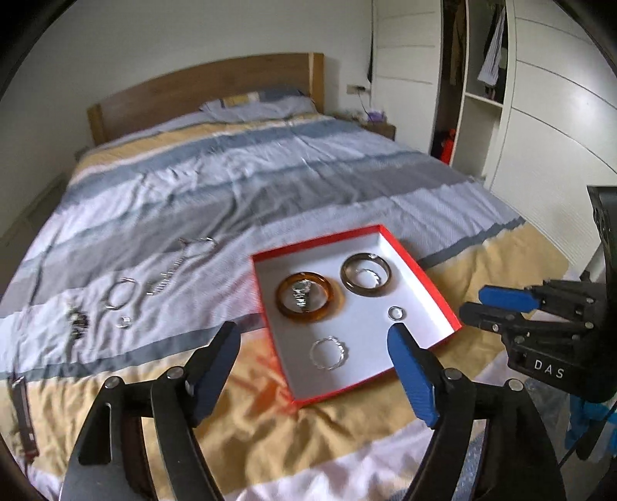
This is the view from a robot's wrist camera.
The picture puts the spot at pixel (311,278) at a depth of 0.324 metres.
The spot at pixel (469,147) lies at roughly 1.269 metres from the camera.
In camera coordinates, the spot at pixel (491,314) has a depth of 0.131 metres.
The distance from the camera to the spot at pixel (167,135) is 1.024 metres.
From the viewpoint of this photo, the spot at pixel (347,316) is 0.291 metres away.
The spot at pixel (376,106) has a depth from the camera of 1.702 metres.
